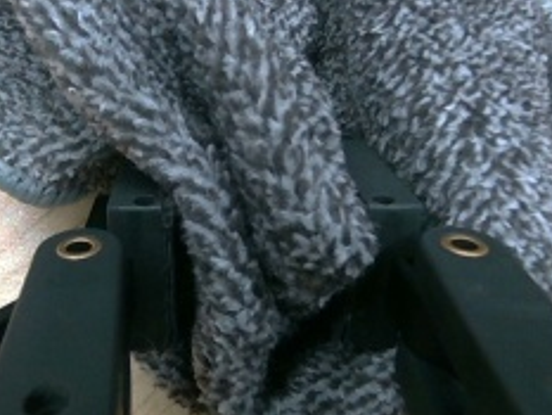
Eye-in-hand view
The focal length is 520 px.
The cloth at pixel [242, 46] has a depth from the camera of 78 mm.
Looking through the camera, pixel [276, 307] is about 86 mm away.
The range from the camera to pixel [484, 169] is 94 mm.
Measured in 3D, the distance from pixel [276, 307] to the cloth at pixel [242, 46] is 42 mm.
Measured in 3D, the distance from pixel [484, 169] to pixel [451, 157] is 6 mm.
